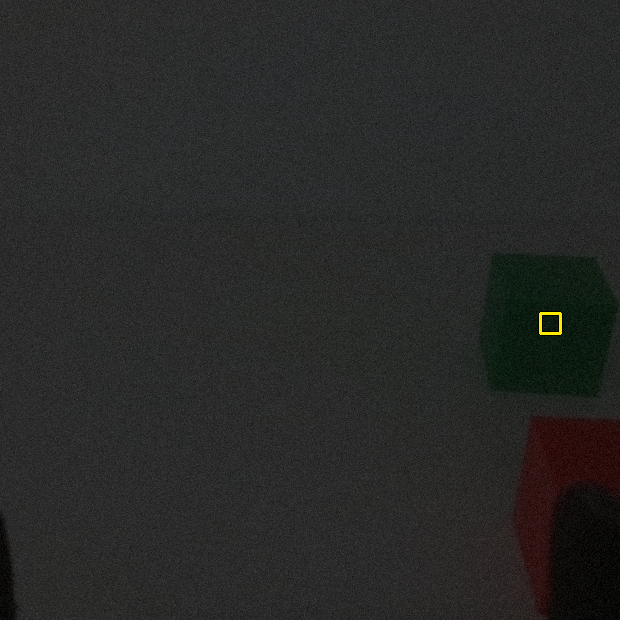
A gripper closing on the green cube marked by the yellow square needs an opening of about 0.06 metres.
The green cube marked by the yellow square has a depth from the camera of 0.44 metres.
